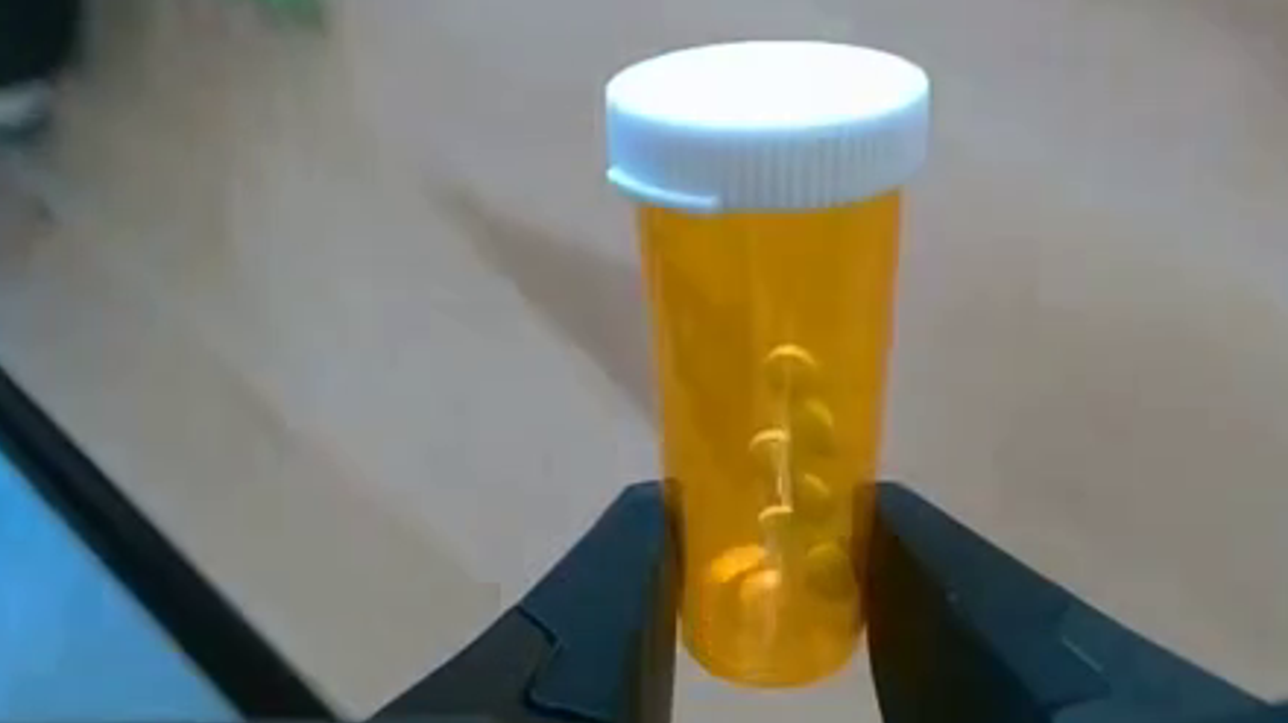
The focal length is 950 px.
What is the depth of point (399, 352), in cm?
22.5
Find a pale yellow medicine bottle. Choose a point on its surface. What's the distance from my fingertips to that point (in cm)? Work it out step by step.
Where the fingertips would meet: pixel (775, 521), depth ≈ 10.9 cm
Pale yellow medicine bottle: pixel (765, 130), depth ≈ 7.8 cm
Forward = object depth - fingertip depth = 7.8 - 10.9 = -3.1 cm
Right of the fingertips ≈ -0.4 cm
Down from the fingertips ≈ -3.7 cm
Straight-line distance = √(forward² + right² + down²) = √((-3.1)² + (-0.4)² + (-3.7)²) = 4.8 cm
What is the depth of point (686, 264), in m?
0.084
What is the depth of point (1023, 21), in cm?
16.9
